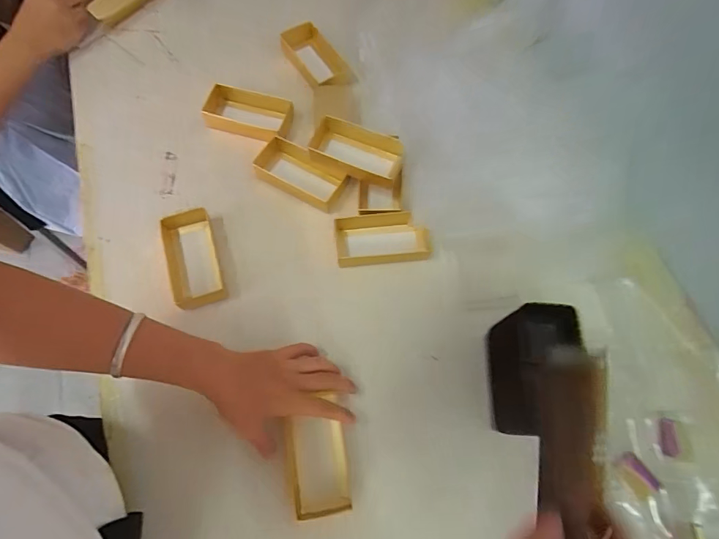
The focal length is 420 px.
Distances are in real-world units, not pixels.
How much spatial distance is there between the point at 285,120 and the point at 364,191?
0.547 feet

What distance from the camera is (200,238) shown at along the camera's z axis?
54.8cm

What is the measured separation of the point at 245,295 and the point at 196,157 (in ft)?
0.73

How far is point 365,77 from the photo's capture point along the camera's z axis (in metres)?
0.61

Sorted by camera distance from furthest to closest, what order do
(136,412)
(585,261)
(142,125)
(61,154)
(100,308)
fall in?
(61,154) → (142,125) → (585,261) → (136,412) → (100,308)

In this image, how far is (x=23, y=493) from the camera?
232mm

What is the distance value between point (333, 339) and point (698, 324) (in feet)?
1.46

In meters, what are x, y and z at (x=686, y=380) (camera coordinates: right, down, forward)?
(0.385, 0.131, 0.497)

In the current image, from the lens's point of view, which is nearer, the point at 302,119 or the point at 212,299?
the point at 212,299

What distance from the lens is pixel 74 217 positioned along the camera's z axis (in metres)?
0.83

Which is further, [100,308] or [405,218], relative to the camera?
[405,218]

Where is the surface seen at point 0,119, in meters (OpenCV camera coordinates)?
(-0.578, -0.241, 0.679)

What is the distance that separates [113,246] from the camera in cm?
53.9

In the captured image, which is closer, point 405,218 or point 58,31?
point 405,218

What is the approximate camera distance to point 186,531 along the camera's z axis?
16.63 inches

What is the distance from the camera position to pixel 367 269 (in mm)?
531

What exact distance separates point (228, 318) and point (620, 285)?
0.48 meters

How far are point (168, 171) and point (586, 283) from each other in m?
0.57

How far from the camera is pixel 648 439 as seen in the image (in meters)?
0.46

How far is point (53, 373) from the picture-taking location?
0.47 meters

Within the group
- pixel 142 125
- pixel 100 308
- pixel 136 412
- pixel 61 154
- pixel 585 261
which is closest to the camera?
pixel 100 308

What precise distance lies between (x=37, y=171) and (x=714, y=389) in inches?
42.02

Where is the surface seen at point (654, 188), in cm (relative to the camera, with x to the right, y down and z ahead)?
(35.4, -9.7, 50.6)
